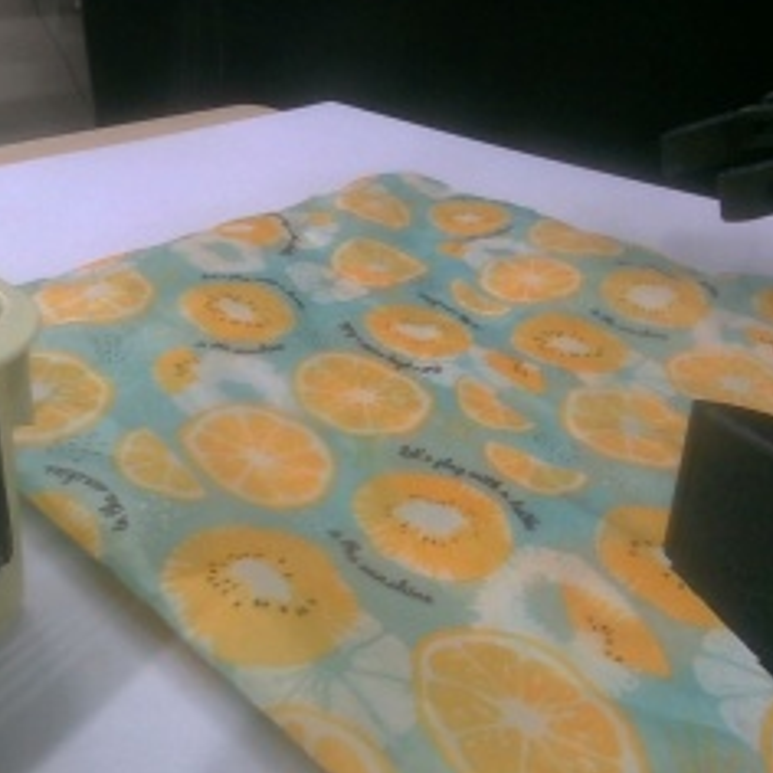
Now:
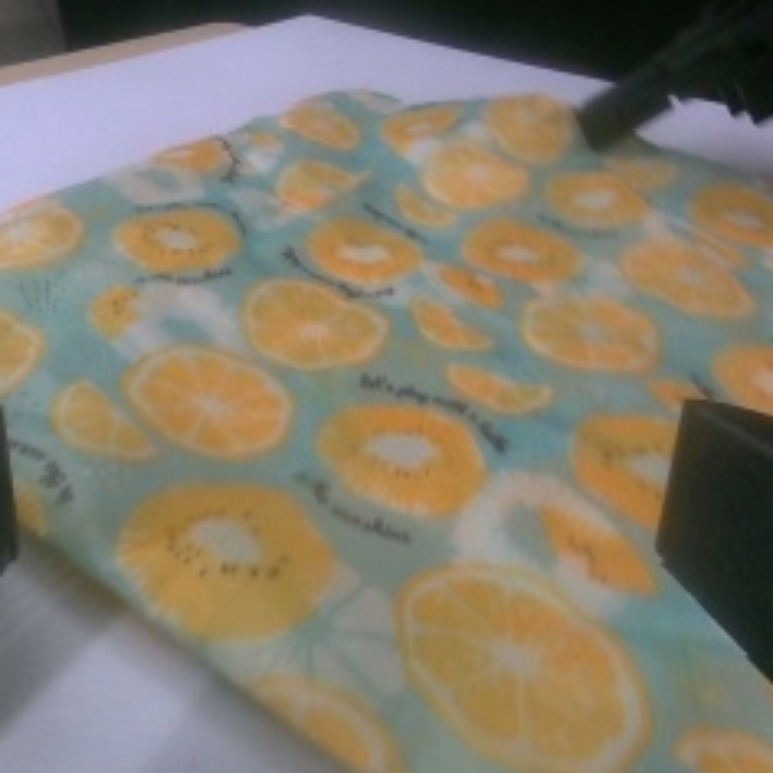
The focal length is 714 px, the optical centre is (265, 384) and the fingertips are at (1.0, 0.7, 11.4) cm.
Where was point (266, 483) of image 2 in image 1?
[302, 534]
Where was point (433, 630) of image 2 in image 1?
[447, 681]
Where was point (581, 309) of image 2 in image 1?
[624, 402]
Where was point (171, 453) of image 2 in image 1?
[219, 497]
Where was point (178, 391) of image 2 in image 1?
[230, 444]
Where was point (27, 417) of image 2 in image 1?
[93, 455]
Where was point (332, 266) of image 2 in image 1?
[385, 338]
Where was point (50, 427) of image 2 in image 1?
[112, 465]
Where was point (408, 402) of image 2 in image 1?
[444, 473]
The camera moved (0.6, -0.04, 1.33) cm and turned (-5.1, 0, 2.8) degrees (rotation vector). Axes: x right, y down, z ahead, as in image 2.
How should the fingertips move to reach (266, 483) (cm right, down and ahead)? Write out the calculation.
Match in image 1: (302, 534)
Lens distortion: too large to triangulate
Depth by eye ≈ 19.6 cm
Right of the camera = (x - centre x) × depth / focal length = (266 - 265) × 19.6 / 714 = 0.0 cm
Down from the camera = (y - centre y) × depth / focal length = (483 - 384) × 19.6 / 714 = 2.7 cm
Offset = (right, down, depth) - fingertips = (0.0, 2.7, 19.6) - (1.0, 0.7, 11.4) = (-1.0, 2.0, 8.2) cm
Would the fingertips close on that exact spot? no
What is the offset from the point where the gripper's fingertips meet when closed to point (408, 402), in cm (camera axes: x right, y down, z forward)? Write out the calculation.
Match in image 1: (444, 473)
Lens distortion: too large to triangulate
Depth by eye ≈ 22.6 cm
Right of the camera = (x - centre x) × depth / focal length = (408 - 265) × 22.6 / 714 = 4.5 cm
Down from the camera = (y - centre y) × depth / focal length = (402 - 384) × 22.6 / 714 = 0.6 cm
Offset = (right, down, depth) - fingertips = (4.5, 0.6, 22.6) - (1.0, 0.7, 11.4) = (3.5, -0.1, 11.2) cm
Would the fingertips close on that exact spot? no
